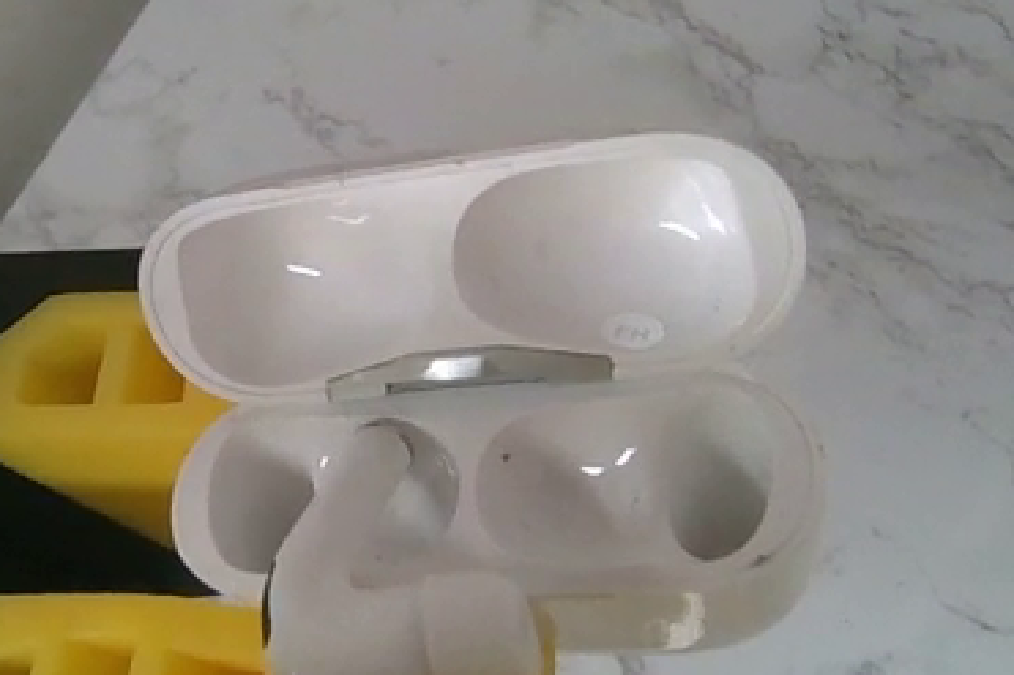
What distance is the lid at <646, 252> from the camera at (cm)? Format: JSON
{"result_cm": 9.2}
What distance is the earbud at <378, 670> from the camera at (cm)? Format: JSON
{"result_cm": 8.3}
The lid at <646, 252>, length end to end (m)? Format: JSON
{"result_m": 0.060}
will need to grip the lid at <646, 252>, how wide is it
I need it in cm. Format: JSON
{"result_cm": 1.8}
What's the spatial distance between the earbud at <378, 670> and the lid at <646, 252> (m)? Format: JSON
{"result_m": 0.041}
